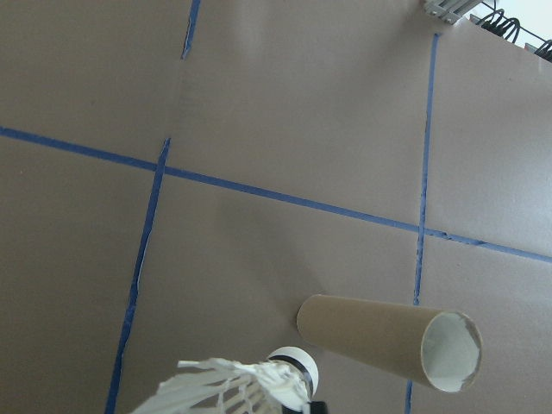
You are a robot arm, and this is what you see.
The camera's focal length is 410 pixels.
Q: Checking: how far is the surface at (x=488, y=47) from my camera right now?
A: approximately 0.734 metres
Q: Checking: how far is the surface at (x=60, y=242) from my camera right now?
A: approximately 0.440 metres
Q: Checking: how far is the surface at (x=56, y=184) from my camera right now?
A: approximately 0.445 metres
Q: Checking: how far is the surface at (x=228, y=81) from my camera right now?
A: approximately 0.535 metres
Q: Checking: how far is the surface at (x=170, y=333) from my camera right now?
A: approximately 0.470 metres
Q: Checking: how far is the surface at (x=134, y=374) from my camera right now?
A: approximately 0.450 metres
